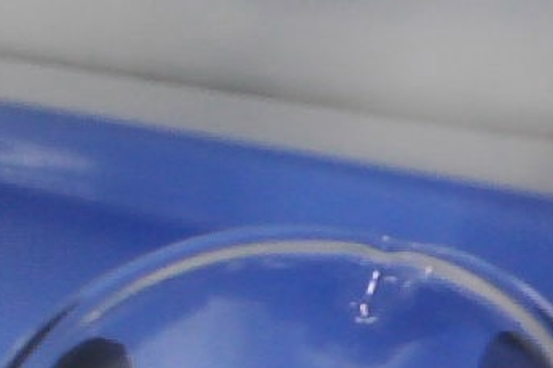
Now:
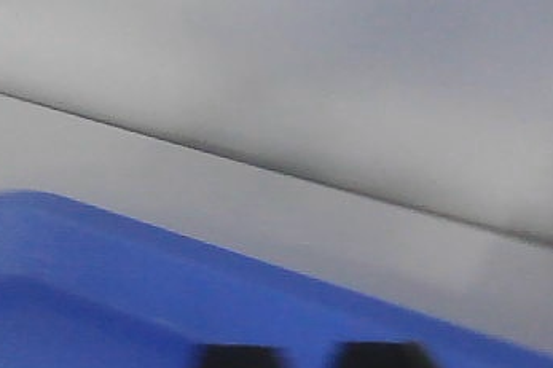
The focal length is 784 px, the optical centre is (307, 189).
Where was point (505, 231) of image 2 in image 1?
[452, 123]
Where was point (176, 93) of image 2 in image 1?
[129, 25]
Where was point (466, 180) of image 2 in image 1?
[411, 75]
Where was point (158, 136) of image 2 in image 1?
[116, 73]
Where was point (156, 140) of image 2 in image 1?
[114, 77]
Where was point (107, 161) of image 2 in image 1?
[66, 96]
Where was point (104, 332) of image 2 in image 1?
[66, 221]
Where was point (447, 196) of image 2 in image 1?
[394, 95]
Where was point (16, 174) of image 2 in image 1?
out of view
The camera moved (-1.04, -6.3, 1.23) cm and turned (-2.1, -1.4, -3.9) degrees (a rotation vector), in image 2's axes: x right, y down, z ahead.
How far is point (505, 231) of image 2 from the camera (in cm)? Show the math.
Match in image 1: (452, 123)
Lens distortion: small
Without the rotation = (452, 123) rotated by (2.1, 1.4, 3.9) degrees = (478, 104)
Shift in y = 104 − 231 = -127 px
Pixels from centre = 104 − 189 = -85 px
Depth = (focal length × move down − pixels from centre × move ahead) / shift = (784 × (-6.3) − (-85) × 1.23) / (-127) = (-4939.2 − (-104.55)) / (-127) = -4834.65 / (-127) = 38.1 cm
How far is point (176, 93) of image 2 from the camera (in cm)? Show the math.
Match in image 1: (129, 25)
Lens distortion: small
Without the rotation = (129, 25) rotated by (2.1, 1.4, 3.9) degrees = (160, -15)
Shift in y = -15 − 93 = -108 px
Pixels from centre = -15 − 189 = -204 px
Depth = (focal length × move down − pixels from centre × move ahead) / shift = (784 × (-6.3) − (-204) × 1.23) / (-108) = (-4939.2 − (-250.92)) / (-108) = -4688.28 / (-108) = 43.4 cm
